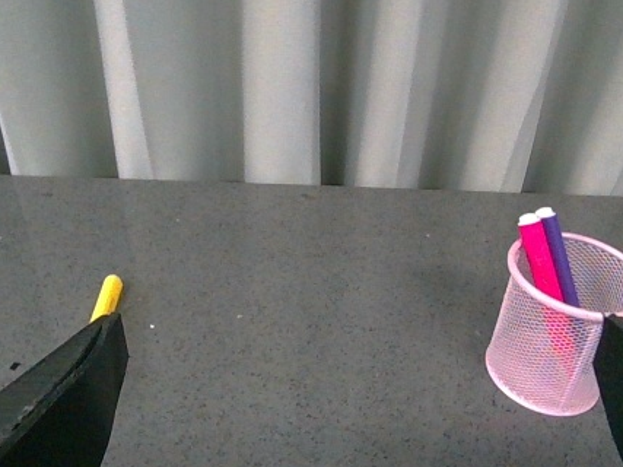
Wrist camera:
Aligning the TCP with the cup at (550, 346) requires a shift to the right.
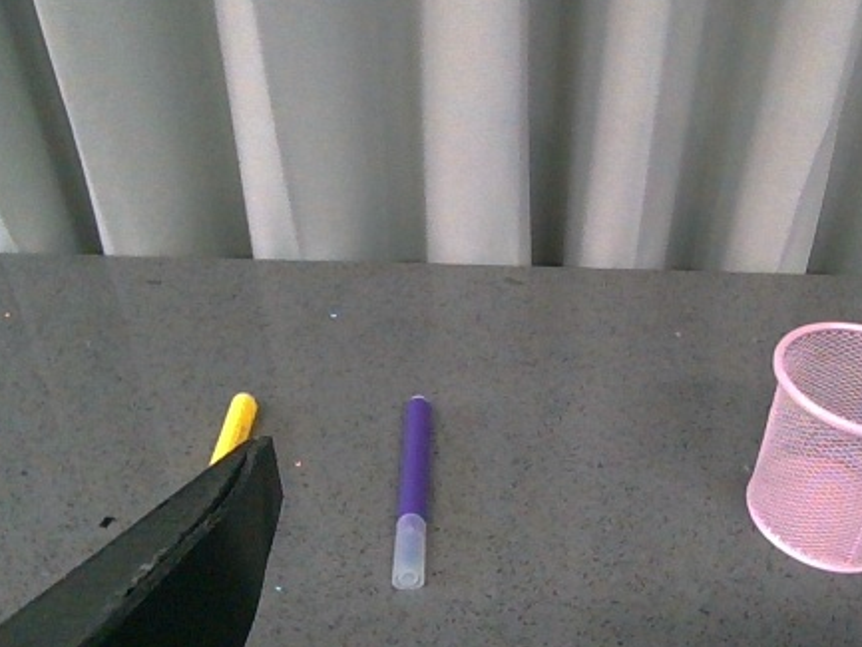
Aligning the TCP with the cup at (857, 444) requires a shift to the right.
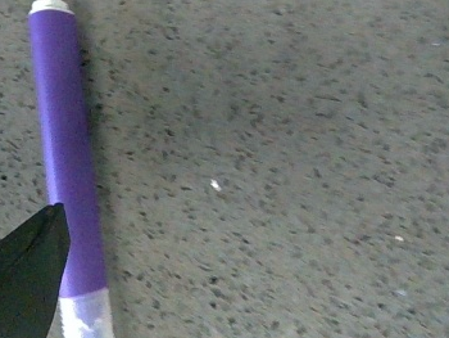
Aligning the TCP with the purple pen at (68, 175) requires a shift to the left.
